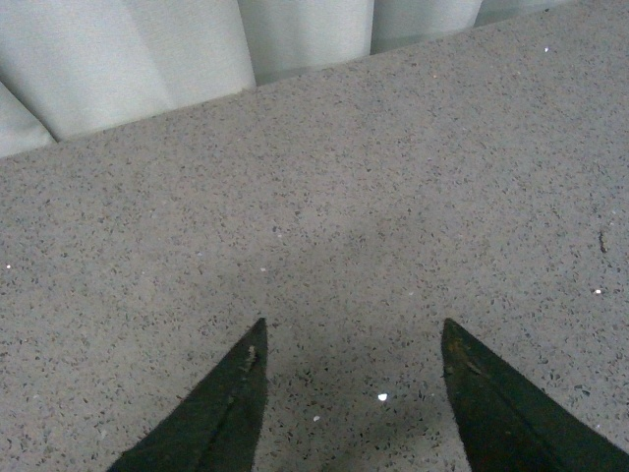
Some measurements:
[request] Q: distance between point column 335, row 310 and point column 579, row 96?
Options: 50.4cm | 187.7cm | 26.1cm | 97.3cm
[reply] 26.1cm
[request] Of the two, point column 440, row 105 and point column 335, row 310, which is closest to the camera?
Options: point column 440, row 105 | point column 335, row 310
[reply] point column 335, row 310
[request] Find the distance between point column 186, row 263 and the camera.
Options: 16.6cm | 25.4cm | 10.9cm
[reply] 25.4cm
[request] Point column 479, row 139 is how far from point column 186, row 263?
Options: 14.3cm | 22.9cm
[reply] 22.9cm
[request] For this image, is the camera closer to point column 467, row 396 or not, when compared with point column 372, row 292?
Options: Yes | No
[reply] Yes
